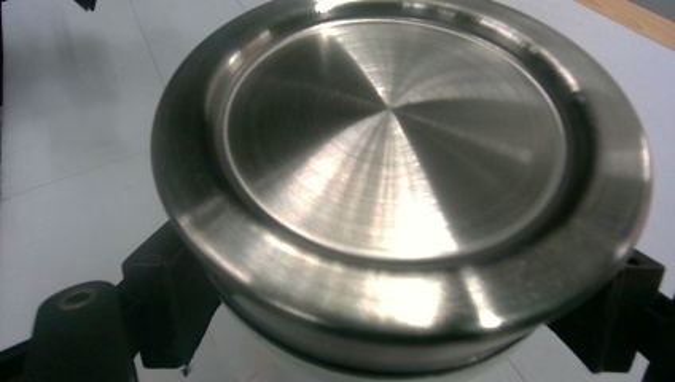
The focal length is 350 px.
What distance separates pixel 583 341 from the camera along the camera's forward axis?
0.073 m

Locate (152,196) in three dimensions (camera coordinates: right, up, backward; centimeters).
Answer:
(-10.8, -0.4, -20.2)

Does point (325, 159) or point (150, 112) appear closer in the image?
point (325, 159)

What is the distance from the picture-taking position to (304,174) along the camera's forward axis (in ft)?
0.218

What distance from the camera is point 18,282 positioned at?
0.559 ft

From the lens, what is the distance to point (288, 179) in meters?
0.066

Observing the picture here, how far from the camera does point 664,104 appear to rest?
0.837ft

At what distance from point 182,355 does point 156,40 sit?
11.87 inches

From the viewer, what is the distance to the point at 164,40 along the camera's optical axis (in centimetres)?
29.4

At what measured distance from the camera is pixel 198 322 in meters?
0.076

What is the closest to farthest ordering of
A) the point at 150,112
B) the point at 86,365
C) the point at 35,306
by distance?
1. the point at 86,365
2. the point at 35,306
3. the point at 150,112

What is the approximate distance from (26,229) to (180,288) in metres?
0.182

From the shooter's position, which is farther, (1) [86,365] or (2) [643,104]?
(2) [643,104]

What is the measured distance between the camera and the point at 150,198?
20.1cm

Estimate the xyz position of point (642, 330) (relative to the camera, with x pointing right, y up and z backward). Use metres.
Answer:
(0.058, -0.027, -0.066)

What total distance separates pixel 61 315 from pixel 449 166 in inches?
2.86

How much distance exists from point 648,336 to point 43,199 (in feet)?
0.871

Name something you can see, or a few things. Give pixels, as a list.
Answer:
- brushed steel lid (398,150)
